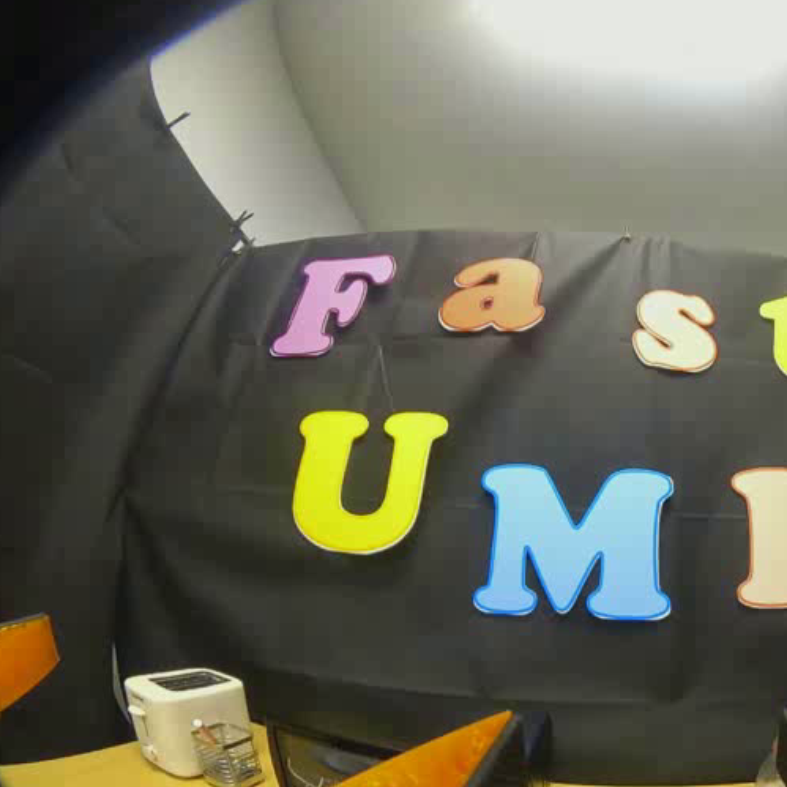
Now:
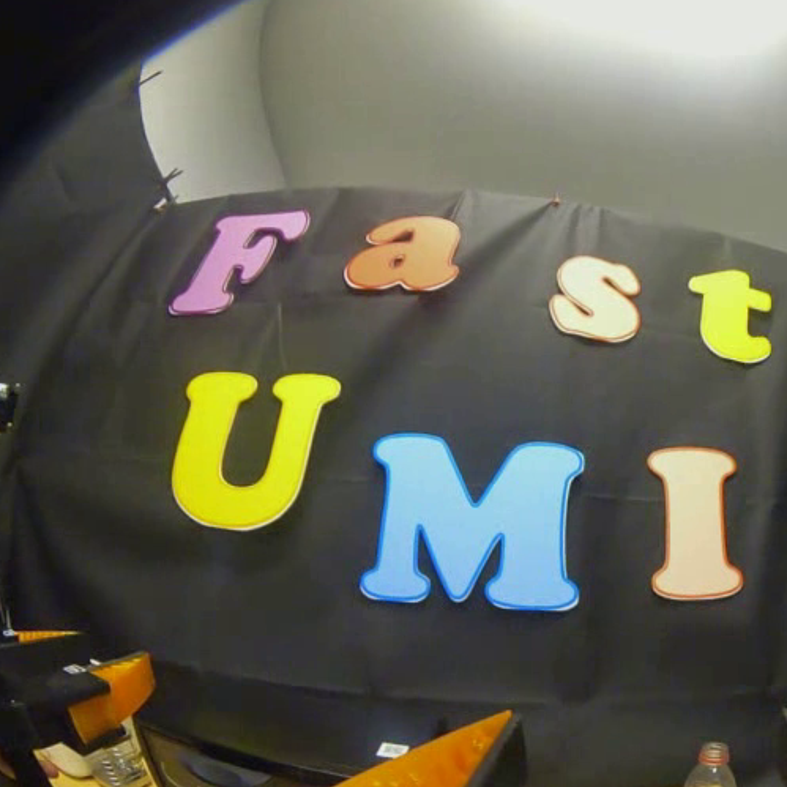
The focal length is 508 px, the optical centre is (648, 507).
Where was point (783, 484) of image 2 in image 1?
out of view
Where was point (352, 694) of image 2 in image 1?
[464, 697]
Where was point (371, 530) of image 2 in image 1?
[482, 551]
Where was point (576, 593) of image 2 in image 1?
[668, 604]
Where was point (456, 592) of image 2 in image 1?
[560, 605]
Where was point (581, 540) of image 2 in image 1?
[672, 556]
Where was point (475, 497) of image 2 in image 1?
[576, 520]
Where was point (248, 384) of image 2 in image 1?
[359, 422]
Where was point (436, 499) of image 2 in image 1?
[540, 522]
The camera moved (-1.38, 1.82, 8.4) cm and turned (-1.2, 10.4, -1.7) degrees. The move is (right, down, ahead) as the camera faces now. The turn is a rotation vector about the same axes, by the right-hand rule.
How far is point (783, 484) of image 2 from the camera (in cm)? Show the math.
Same point in image 1: out of view, so can't triangulate
Depth ≈ 94.1 cm
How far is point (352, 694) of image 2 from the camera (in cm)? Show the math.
Same point in image 1: (464, 697)
Lens distortion: too large to triangulate
Depth ≈ 61.2 cm
